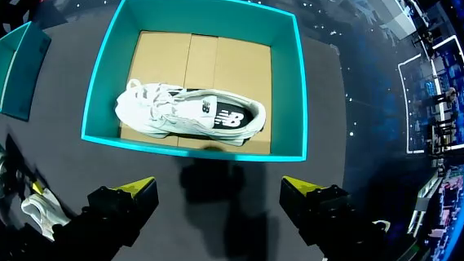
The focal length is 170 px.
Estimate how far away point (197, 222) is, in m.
0.346
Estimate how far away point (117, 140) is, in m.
0.257
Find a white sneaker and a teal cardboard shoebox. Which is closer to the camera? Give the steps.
White sneaker: at (187, 114), depth ~ 27.9 cm
Teal cardboard shoebox: at (200, 16), depth ~ 33.7 cm
Depths: 27.9 < 33.7
Closer to the camera: white sneaker
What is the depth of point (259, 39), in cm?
40.2
